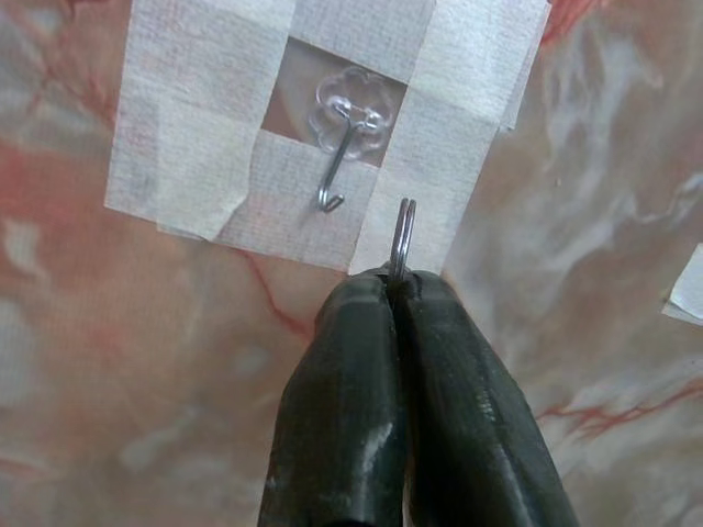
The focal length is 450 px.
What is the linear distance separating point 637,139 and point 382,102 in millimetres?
92

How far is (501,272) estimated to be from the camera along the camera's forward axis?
155 millimetres

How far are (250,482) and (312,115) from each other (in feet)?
0.434

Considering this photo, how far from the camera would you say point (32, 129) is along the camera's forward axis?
0.345 ft

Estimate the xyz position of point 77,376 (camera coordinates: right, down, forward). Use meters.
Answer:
(-0.081, 0.034, 0.131)

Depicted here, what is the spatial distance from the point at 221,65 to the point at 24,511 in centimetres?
15.2

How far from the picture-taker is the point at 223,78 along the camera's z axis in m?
0.110

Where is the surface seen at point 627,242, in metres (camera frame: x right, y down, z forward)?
(0.103, -0.007, 0.164)

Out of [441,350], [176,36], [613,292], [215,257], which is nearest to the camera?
[441,350]

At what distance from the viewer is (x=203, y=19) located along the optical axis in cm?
10.4

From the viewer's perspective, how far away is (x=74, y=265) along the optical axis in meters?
0.119

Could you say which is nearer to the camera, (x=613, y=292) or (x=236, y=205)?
(x=236, y=205)

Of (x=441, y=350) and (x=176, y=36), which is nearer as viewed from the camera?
(x=441, y=350)

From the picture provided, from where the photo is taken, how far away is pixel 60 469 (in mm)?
142

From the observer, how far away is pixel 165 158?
0.374 ft

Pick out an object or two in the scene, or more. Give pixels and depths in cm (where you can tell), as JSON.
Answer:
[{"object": "hook", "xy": [336, 161], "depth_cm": 12.6}, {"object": "thin wire ring", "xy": [403, 236]}]

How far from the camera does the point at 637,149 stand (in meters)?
0.150
